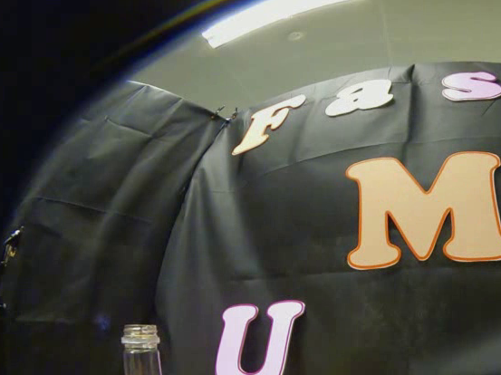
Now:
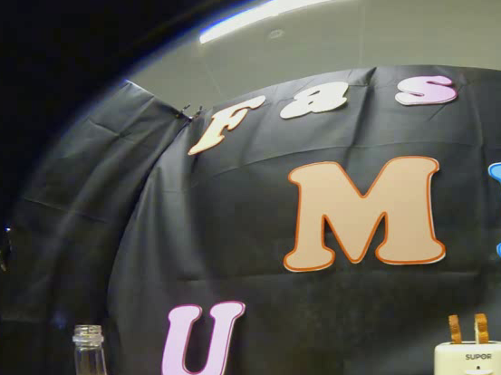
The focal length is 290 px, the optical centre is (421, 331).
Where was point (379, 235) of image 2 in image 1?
[445, 231]
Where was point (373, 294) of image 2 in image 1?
[441, 292]
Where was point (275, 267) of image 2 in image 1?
[337, 265]
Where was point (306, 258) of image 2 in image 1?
[371, 256]
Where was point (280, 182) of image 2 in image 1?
[335, 179]
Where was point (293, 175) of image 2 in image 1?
[350, 171]
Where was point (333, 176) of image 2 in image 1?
[393, 172]
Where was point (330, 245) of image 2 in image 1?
[395, 241]
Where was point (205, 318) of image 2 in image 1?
[261, 318]
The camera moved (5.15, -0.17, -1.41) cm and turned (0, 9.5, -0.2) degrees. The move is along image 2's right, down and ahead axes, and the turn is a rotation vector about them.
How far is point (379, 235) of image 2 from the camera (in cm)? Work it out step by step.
Same point in image 1: (445, 231)
Lens distortion: too large to triangulate
Depth by eye ≈ 64.5 cm
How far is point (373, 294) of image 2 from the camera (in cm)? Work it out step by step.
Same point in image 1: (441, 292)
Lens distortion: too large to triangulate
Depth by eye ≈ 67.4 cm
